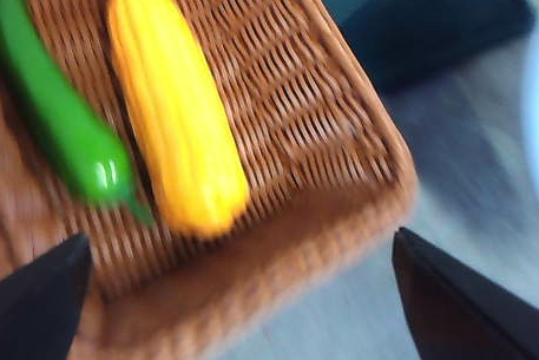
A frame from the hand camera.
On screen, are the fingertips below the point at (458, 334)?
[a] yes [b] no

[b] no

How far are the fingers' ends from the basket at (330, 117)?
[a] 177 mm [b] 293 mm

[a] 177 mm

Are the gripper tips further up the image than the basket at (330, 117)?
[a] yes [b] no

[b] no

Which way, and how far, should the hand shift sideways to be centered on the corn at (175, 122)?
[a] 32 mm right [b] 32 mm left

[b] 32 mm left

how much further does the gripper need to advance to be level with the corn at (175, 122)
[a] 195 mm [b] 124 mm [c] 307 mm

[b] 124 mm

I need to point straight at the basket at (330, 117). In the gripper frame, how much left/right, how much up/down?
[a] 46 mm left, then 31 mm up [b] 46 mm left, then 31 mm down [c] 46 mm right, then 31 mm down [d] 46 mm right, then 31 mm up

[c] 46 mm right, then 31 mm down

